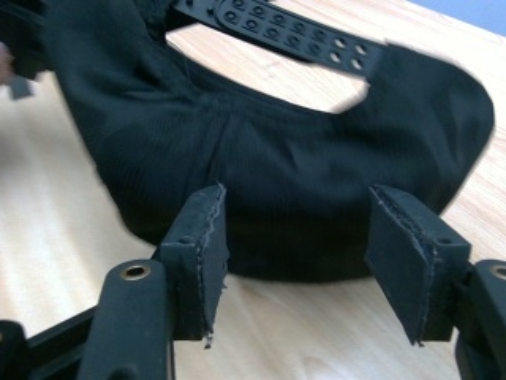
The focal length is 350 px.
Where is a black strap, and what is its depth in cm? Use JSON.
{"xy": [309, 49], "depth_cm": 16.1}
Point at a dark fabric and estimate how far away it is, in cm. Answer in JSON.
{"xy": [184, 132], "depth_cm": 15.2}
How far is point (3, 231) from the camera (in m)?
0.24
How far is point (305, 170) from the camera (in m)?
0.14
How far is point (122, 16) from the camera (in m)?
0.16
